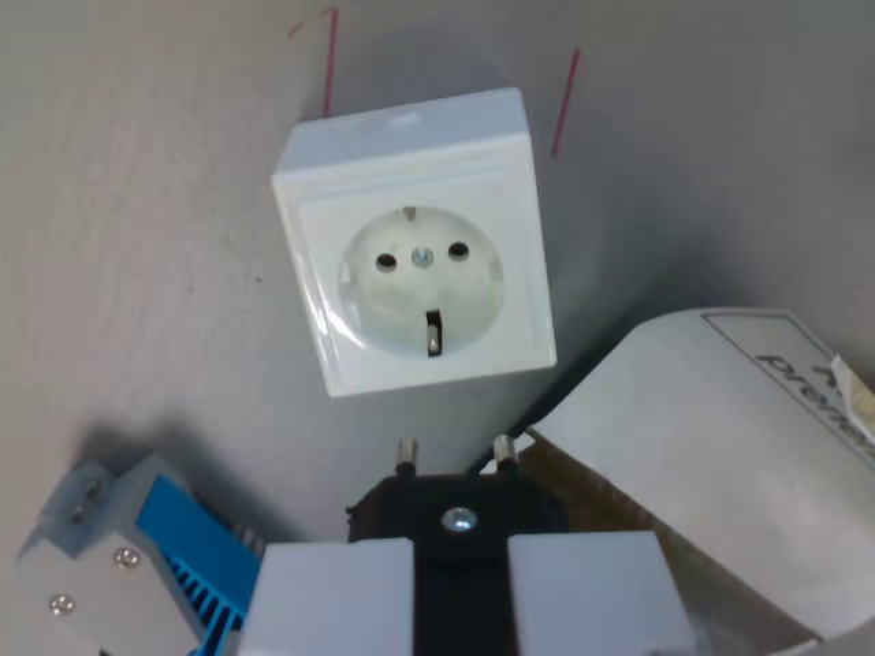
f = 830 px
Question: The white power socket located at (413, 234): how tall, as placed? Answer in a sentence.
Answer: The white power socket located at (413, 234) rises 5.2 centimetres from the work surface.

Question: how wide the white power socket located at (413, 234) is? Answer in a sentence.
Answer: A grasp on the white power socket located at (413, 234) requires a jaw opening of about 5.8 centimetres.

